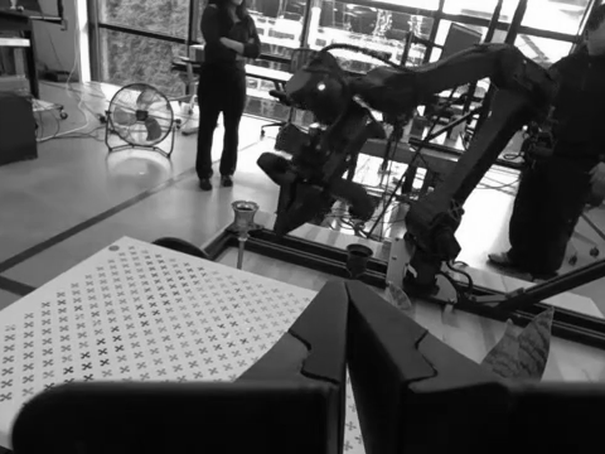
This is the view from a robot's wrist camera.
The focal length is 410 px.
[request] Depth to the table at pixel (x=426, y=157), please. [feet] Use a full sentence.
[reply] Relative to the camera, the table at pixel (x=426, y=157) sits at a depth of 6.2 feet.
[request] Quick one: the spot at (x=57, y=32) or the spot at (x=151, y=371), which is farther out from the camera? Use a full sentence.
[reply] Between the spot at (x=151, y=371) and the spot at (x=57, y=32), the object deeper in the scene is the spot at (x=57, y=32).
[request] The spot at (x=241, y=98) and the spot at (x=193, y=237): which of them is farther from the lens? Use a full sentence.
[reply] In terms of distance to the camera, between the spot at (x=241, y=98) and the spot at (x=193, y=237) the larger belongs to the spot at (x=241, y=98).
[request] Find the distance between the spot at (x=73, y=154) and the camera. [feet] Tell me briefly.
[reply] The spot at (x=73, y=154) is at a depth of 11.0 feet.
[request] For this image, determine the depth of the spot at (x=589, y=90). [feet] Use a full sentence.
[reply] The camera is separated from the spot at (x=589, y=90) by 5.8 feet.
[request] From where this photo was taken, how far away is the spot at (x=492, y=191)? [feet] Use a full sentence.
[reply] Looking through the camera, the spot at (x=492, y=191) is about 13.0 feet away.
